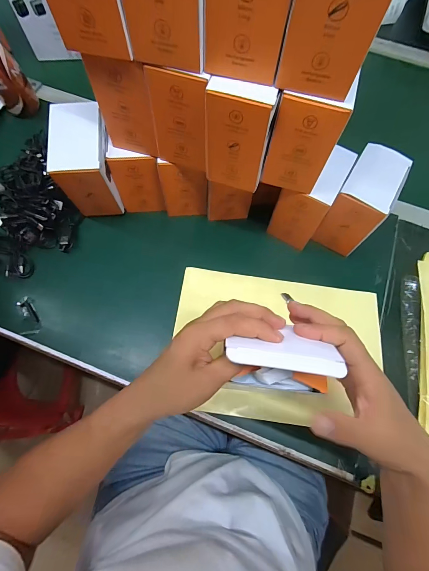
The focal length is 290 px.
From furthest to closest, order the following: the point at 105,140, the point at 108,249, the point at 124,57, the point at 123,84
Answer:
1. the point at 108,249
2. the point at 105,140
3. the point at 123,84
4. the point at 124,57

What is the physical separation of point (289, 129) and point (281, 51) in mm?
65

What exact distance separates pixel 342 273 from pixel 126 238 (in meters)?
0.343

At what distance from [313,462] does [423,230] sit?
0.397m

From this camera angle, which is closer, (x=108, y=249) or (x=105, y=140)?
(x=105, y=140)

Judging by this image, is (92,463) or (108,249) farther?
(108,249)

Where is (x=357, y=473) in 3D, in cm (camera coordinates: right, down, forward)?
(16.8, 22.2, 34.1)

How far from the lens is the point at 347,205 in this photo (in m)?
0.364

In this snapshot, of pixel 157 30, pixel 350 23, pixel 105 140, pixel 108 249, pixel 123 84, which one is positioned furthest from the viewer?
pixel 108 249

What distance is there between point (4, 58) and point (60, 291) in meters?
0.370

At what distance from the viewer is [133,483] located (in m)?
0.440

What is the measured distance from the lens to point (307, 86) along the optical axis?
9.72 inches

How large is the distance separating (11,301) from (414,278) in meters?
0.572

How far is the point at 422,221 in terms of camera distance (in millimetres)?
480

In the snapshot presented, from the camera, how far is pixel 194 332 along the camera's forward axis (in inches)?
9.70

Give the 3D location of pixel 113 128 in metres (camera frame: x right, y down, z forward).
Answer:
(-0.119, -0.183, 0.339)

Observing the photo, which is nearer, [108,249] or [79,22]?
[79,22]

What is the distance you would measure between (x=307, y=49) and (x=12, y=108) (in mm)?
521

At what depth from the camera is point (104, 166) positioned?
0.355 m

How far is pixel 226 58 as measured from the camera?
0.242 metres

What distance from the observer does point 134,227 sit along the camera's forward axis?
1.508 feet

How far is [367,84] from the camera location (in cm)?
86.5

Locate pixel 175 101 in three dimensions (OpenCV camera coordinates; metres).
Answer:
(-0.038, -0.182, 0.285)
